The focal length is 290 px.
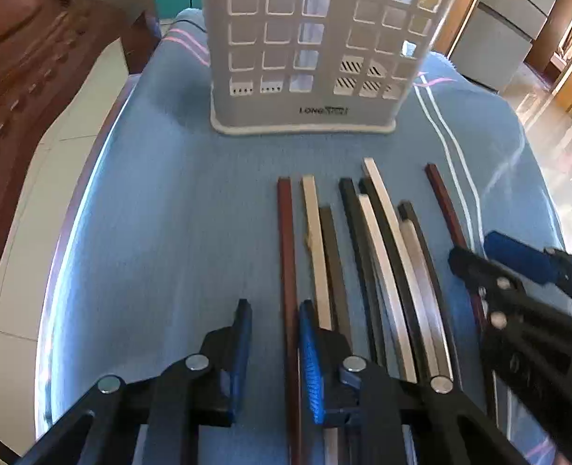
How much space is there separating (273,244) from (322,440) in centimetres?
9.1

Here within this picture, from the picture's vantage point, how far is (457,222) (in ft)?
0.51

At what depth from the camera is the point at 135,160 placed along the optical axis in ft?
0.43

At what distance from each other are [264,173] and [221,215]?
36mm

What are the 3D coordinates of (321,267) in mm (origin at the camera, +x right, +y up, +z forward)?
(16, -16, 129)

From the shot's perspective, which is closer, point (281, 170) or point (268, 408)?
point (268, 408)

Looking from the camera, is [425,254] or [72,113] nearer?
[425,254]

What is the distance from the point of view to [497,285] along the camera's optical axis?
100 mm

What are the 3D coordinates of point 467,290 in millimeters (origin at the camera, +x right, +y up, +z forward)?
(100, -31, 134)

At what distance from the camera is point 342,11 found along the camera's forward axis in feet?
0.34

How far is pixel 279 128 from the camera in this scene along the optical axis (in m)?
0.17

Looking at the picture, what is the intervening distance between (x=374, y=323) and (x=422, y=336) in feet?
0.08

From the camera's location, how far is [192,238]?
131 millimetres

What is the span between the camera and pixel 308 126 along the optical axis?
174 millimetres

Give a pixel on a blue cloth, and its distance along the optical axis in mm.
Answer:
(172, 217), 133 mm

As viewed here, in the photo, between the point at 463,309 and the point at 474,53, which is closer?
the point at 463,309

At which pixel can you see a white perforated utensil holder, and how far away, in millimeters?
[308,30], 114 millimeters

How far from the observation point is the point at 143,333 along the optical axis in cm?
10.2

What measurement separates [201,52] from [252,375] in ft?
0.74
